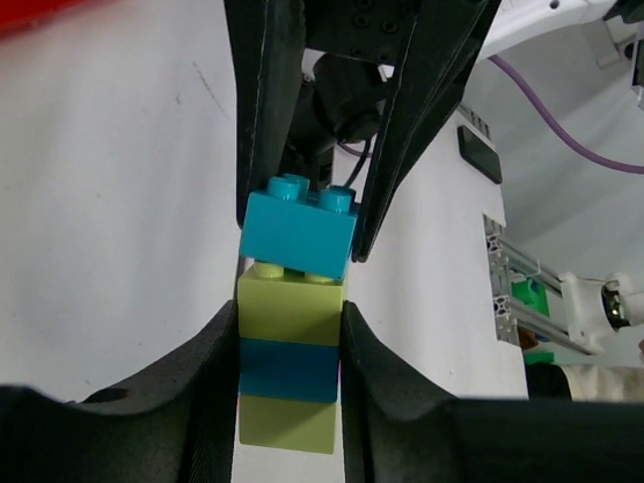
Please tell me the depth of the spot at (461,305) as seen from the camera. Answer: 0.709 m
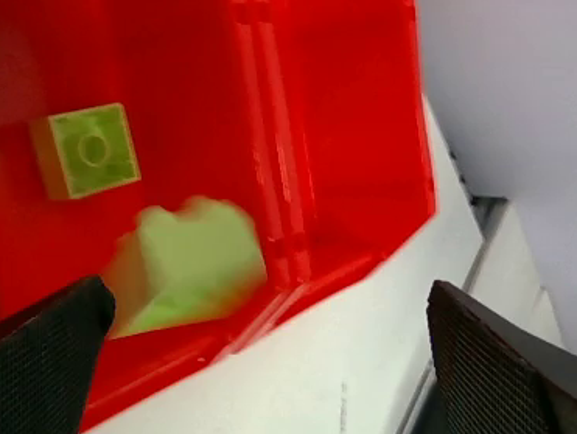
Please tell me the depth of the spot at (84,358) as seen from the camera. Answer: 0.135 m
